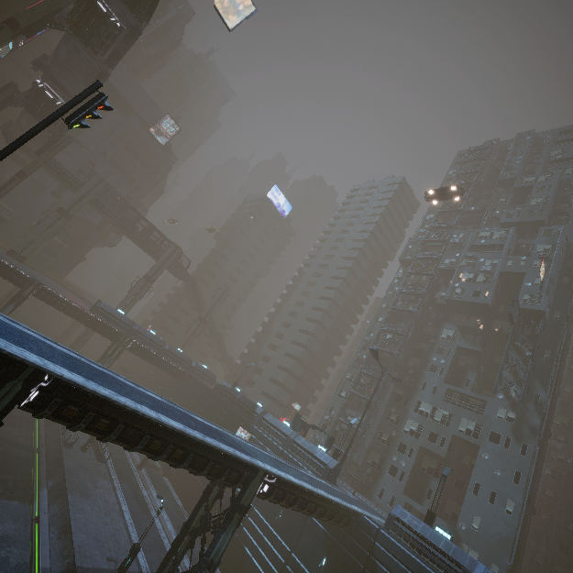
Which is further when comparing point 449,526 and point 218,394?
point 218,394

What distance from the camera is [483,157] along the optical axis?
61685mm

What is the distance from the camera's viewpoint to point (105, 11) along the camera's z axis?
28.6 metres

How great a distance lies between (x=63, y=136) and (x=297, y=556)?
58036mm

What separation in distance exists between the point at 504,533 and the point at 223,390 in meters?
36.2

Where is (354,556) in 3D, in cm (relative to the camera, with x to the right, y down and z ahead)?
(536, 2134, 2342)

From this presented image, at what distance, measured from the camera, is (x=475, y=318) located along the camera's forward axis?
44259mm

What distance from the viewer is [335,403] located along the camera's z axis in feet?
159

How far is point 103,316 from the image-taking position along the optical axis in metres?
41.6

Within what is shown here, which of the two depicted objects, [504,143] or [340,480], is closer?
[340,480]

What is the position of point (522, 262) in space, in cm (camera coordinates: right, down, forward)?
(3393, -345, 4233)

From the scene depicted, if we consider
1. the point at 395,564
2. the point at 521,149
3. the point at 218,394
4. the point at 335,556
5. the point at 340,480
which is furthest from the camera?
the point at 521,149

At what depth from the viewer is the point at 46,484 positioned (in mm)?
25406

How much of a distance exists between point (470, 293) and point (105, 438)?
47.4 m

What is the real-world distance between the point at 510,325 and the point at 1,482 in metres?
54.4

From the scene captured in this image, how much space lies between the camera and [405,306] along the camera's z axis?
2003 inches

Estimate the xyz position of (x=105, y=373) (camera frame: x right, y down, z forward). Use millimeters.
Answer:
(-8729, 4201, 14179)

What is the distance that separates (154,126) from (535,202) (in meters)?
78.7

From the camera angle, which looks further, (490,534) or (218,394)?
(218,394)

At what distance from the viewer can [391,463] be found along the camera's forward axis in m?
38.6

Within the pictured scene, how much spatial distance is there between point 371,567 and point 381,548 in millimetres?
1432

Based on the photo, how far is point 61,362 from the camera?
11.5m

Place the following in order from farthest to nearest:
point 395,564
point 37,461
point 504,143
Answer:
point 504,143, point 37,461, point 395,564
